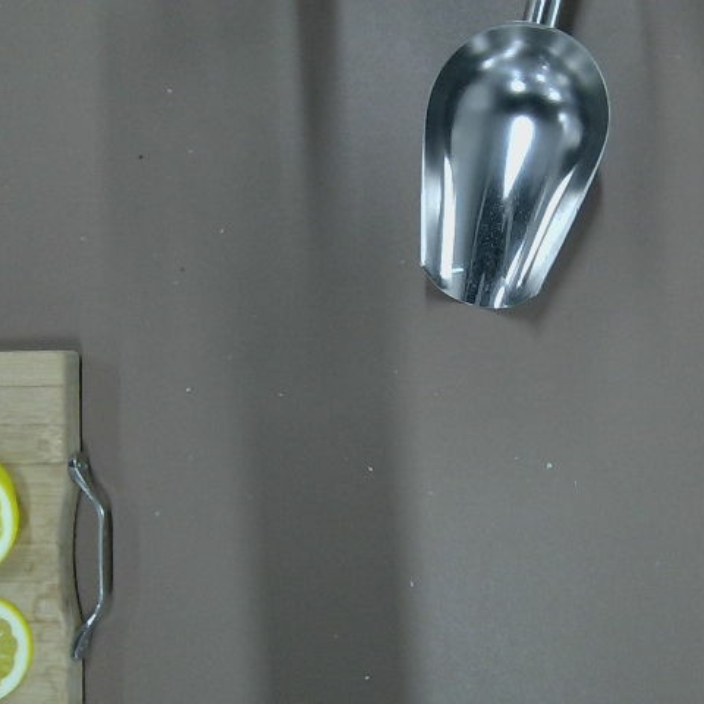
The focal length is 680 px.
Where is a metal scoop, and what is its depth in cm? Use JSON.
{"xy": [518, 106], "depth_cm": 35.5}
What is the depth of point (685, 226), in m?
0.378
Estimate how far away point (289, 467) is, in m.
0.387
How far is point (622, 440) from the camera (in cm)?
37.6
